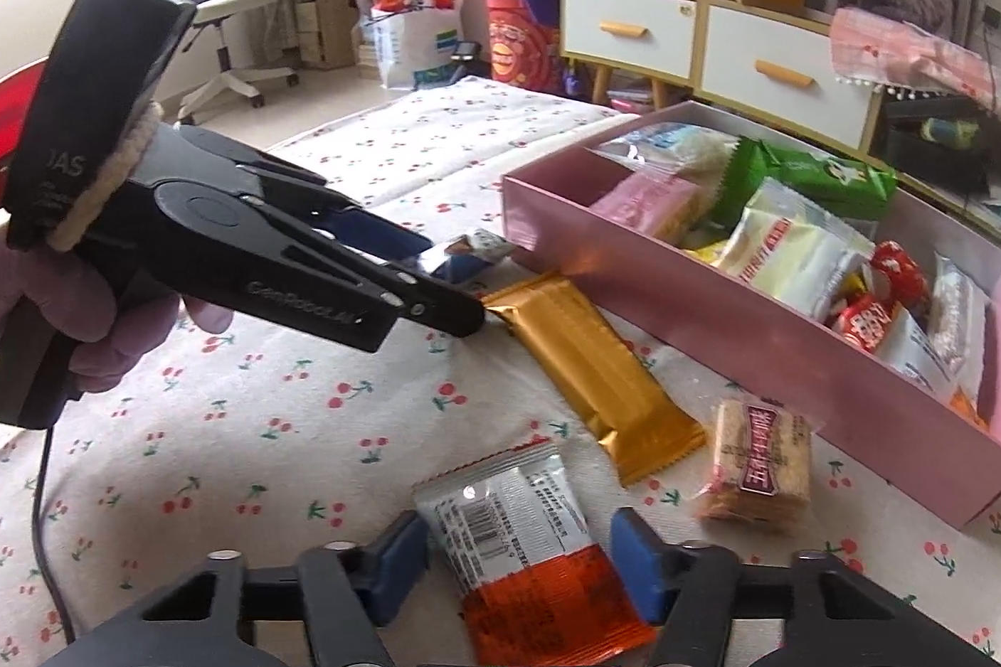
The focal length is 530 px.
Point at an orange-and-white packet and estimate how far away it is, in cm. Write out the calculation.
Position in the image: (534, 552)
Edges: (461, 592), (594, 540)
Size in the image = √((594 − 461)² + (592 − 540)²) = 143 px
True size ≈ 4.0 cm
Distance from the camera = focal length × true size ÷ size in the image = 530 × 4.0 ÷ 143 = 14.8 cm
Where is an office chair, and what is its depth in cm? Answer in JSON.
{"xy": [213, 17], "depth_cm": 137.2}
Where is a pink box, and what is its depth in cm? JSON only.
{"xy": [769, 337], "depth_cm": 17.9}
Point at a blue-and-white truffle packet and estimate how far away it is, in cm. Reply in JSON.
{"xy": [465, 252], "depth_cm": 22.6}
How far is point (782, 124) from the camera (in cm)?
85.4
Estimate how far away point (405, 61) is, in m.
1.51
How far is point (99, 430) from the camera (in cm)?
18.8
